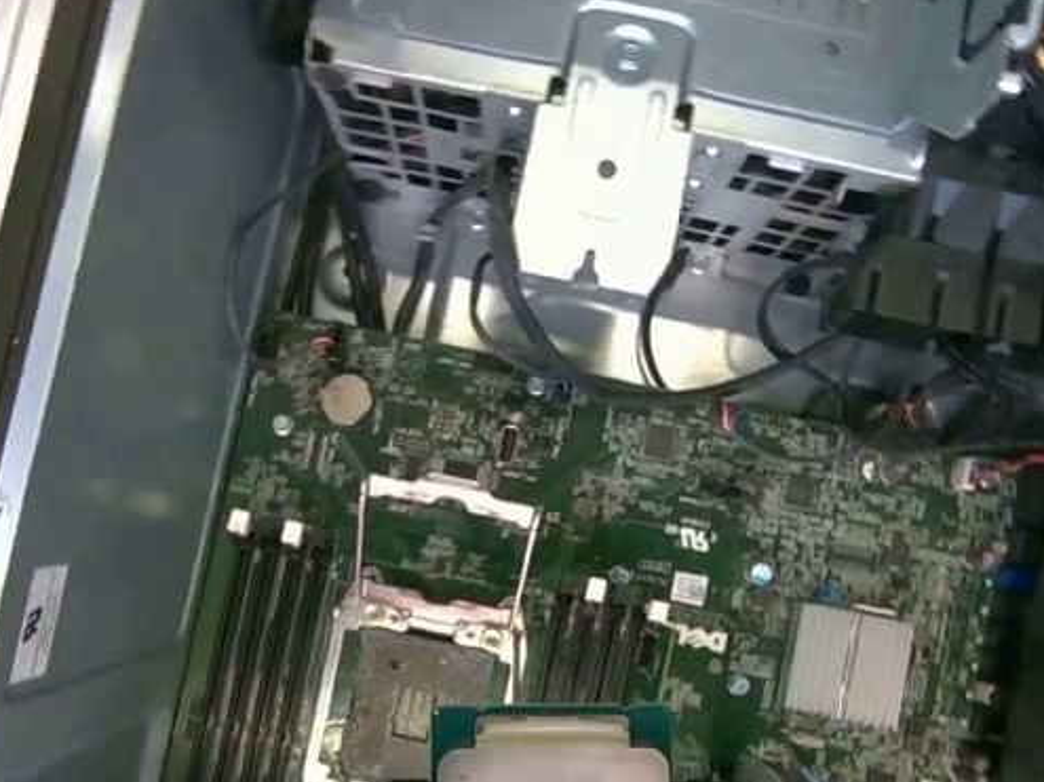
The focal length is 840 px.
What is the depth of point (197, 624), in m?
0.324
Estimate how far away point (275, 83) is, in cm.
29.7
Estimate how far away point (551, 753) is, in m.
0.154
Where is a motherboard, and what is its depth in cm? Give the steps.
Position in the image: (452, 530)
Edges: (203, 590), (964, 742)
Apparent span = sqrt((964 - 203)^2 + (742 - 590)^2) = 776 px
True span: about 30.1 cm
Depth = focal length * true span / apparent span = 840 * 30.1 / 776 = 32.6 cm
